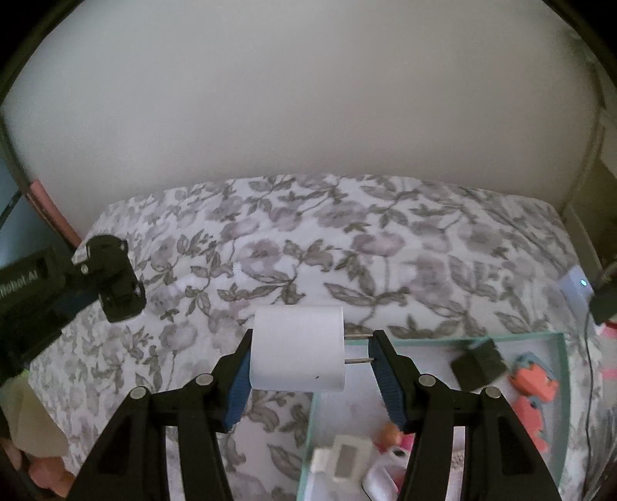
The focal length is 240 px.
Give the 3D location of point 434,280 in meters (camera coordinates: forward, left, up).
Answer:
(0.253, -0.143, -0.011)

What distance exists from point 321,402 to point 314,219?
24.3cm

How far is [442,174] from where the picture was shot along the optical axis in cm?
37.4

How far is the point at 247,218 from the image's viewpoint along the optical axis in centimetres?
36.7

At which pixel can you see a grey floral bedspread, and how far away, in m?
[386, 247], 0.292 m

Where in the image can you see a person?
[42, 474]

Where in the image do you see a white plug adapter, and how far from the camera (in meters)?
(297, 347), 0.099 meters

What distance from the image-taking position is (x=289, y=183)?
0.402m

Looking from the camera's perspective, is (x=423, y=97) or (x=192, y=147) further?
(x=192, y=147)

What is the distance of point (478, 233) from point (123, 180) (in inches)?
34.92

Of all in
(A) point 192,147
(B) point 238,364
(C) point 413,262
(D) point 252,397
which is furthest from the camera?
(A) point 192,147

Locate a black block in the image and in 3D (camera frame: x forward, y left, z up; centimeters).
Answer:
(477,361), at (15.3, -13.7, -7.5)

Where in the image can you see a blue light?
(584, 283)

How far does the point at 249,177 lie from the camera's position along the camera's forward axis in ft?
1.537

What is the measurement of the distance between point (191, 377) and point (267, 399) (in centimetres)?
9.9

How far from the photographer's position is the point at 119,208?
0.527 m

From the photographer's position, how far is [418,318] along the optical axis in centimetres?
23.4

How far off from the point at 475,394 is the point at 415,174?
1.370 feet

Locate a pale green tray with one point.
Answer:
(564,386)

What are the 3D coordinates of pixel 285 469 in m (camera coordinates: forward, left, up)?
(0.169, 0.026, -0.190)

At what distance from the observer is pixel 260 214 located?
0.367 metres

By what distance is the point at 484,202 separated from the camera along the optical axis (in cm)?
31.3

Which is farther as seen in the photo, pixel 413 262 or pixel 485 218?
pixel 485 218
